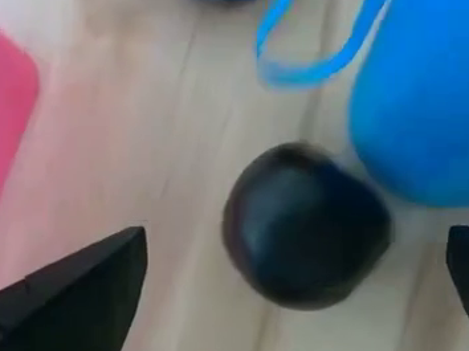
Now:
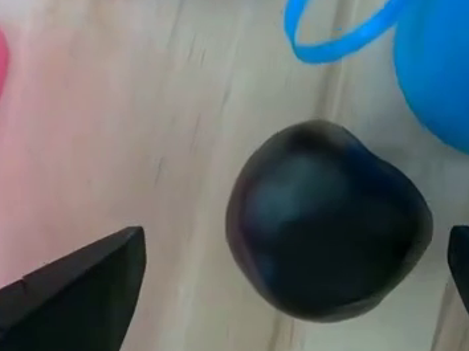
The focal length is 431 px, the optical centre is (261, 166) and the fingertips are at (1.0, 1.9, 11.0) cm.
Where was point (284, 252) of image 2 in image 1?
[272, 248]
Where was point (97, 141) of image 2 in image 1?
[111, 159]
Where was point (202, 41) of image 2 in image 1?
[205, 80]
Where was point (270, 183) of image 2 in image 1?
[260, 191]
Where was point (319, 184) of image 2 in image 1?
[302, 191]
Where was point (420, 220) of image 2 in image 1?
[382, 220]
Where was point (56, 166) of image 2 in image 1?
[73, 180]
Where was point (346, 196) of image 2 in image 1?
[324, 202]
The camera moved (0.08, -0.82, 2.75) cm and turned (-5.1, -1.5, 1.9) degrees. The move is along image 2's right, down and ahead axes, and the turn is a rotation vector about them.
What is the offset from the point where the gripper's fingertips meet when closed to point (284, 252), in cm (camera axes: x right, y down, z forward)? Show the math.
In image 1: (272, 248)
Lens distortion: small
Without the rotation = (272, 248) rotated by (5.1, 1.5, -1.9) degrees = (285, 208)
Parallax in y = 208 - 252 = -44 px
Pixels from centre = 208 - 166 = 42 px
Depth = (focal length * move down - pixels from centre * move ahead) / parallax = (431 * (-0.82) - 42 * 2.75) / (-44) = (-353.42 - 115.5) / (-44) = -468.92 / (-44) = 10.7 cm
Right of the camera = (x - centre x) * depth / focal length = (284 - 261) * 10.7 / 431 = 0.6 cm
Down from the camera = (y - centre y) * depth / focal length = (252 - 166) * 10.7 / 431 = 2.1 cm
From the fingertips = (right, down, depth) - fingertips = (0.6, 2.1, 10.7) - (1.0, 1.9, 11.0) = (-0.4, 0.2, -0.3) cm
Is that point where the fingertips would close? yes
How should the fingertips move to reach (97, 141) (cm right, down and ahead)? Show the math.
In image 1: (111, 159)
Lens distortion: small
Without the rotation = (111, 159) rotated by (5.1, 1.5, -1.9) degrees = (122, 125)
Parallax in x = 122 - 97 = 25 px
Pixels from centre = 122 - 261 = -139 px
Depth = (focal length * move right - pixels from centre * move ahead) / parallax = (431 * 0.08 - (-139) * 2.75) / 25 = (34.48 - (-382.25)) / 25 = 416.73 / 25 = 16.7 cm
Right of the camera = (x - centre x) * depth / focal length = (97 - 261) * 16.7 / 431 = -6.4 cm
Down from the camera = (y - centre y) * depth / focal length = (141 - 166) * 16.7 / 431 = -1.0 cm
From the fingertips = (right, down, depth) - fingertips = (-6.4, -1.0, 16.7) - (1.0, 1.9, 11.0) = (-7.4, -2.9, 5.7) cm
Is that point where the fingertips would close? no
